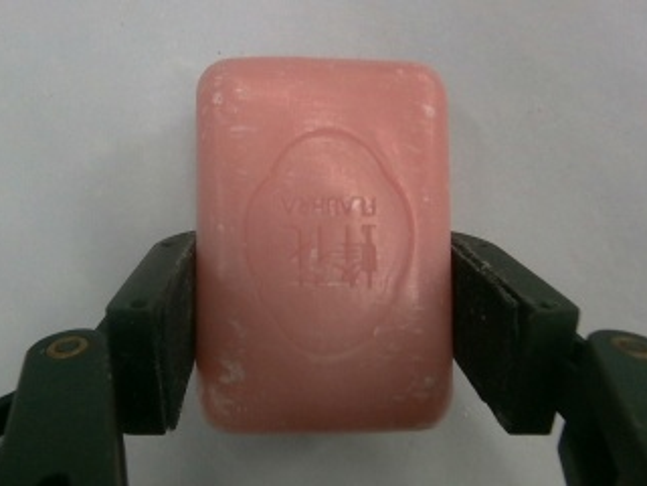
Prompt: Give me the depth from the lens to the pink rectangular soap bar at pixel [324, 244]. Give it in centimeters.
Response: Close to 7.9 centimeters.

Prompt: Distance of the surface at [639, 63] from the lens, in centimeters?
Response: Roughly 12.2 centimeters from the viewpoint.

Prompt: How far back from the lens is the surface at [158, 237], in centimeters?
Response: That's 10.8 centimeters.

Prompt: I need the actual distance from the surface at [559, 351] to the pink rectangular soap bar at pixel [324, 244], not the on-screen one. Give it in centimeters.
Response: approx 4.1 centimeters

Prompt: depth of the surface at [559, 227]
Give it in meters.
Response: Estimated at 0.118 meters.

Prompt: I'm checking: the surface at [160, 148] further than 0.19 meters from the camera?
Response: no

